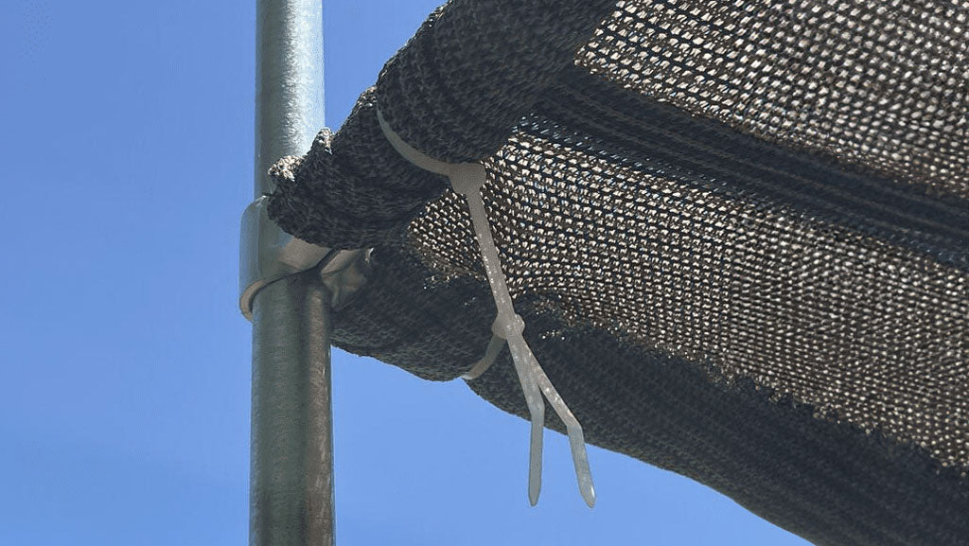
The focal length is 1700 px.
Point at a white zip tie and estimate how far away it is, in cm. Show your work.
Location: (505, 324)
Endpoints: (379, 112), (590, 504)
Size in the image = sqrt((590 - 379)**2 + (504 - 112)**2) = 445 px
Actual size ~ 17.5 cm
Distance from the camera = focal length * actual size / size in the image = 1700 * 17.5 / 445 = 66.9 cm
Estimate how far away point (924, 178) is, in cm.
76.8
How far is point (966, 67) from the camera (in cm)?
74.6
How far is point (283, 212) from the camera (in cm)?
71.3
